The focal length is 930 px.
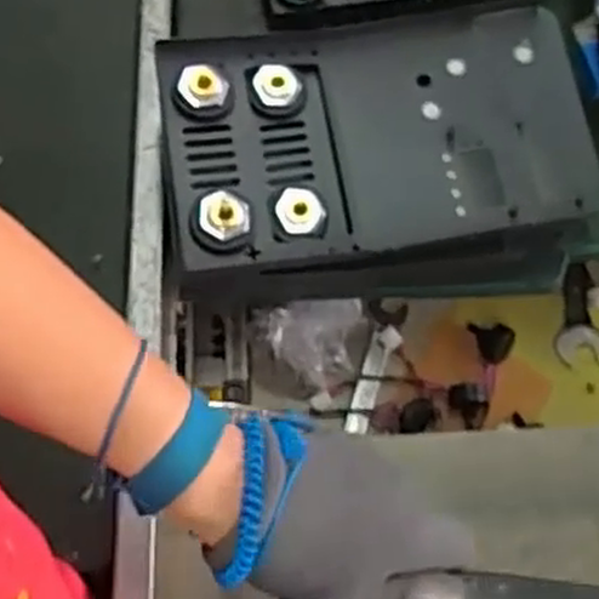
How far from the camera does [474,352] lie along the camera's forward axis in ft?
2.206

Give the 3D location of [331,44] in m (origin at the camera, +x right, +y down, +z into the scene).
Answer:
(0.021, -0.164, 0.586)

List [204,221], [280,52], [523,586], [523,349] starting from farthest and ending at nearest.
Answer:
[523,349] → [280,52] → [204,221] → [523,586]

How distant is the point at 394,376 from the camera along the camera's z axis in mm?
662

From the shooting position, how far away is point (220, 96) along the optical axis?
21.88 inches

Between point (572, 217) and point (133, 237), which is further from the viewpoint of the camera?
point (133, 237)

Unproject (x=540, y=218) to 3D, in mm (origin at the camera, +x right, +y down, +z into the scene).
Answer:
(145, -49, 555)

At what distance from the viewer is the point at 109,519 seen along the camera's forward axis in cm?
55.8

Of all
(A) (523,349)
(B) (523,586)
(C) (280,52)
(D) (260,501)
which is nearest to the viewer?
(D) (260,501)

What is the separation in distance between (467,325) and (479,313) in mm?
22

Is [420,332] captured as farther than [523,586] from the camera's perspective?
Yes

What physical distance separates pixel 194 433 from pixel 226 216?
0.166 m

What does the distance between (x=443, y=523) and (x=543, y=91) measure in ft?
0.963

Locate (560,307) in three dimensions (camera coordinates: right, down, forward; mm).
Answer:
(190, 5, 677)

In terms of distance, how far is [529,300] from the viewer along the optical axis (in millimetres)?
679

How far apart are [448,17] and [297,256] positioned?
20.1cm

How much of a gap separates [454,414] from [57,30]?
1.325 feet

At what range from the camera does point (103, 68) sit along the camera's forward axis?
2.231 feet

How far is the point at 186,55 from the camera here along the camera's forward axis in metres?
0.560

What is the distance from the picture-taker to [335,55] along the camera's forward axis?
58.9 cm

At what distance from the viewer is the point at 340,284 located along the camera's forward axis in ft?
1.892

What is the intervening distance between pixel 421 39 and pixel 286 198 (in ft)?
0.469
